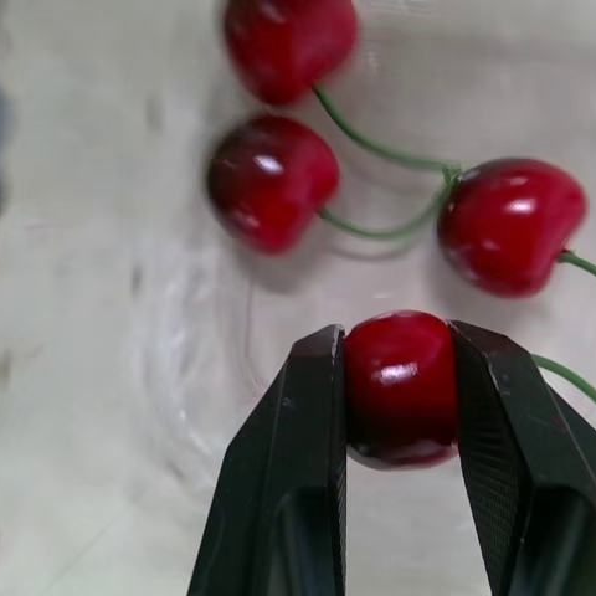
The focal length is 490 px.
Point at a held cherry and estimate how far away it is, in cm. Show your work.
Location: (401, 386)
Opposite edges: (397, 312), (404, 467)
Apparent span = √((404 - 397)² + (467 - 312)²) = 155 px
Actual span ≈ 2.9 cm
Distance from the camera = focal length × actual span / apparent span = 490 × 2.9 / 155 = 9.2 cm
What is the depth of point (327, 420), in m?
0.067
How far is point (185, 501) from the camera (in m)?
0.140
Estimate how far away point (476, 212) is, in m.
0.101
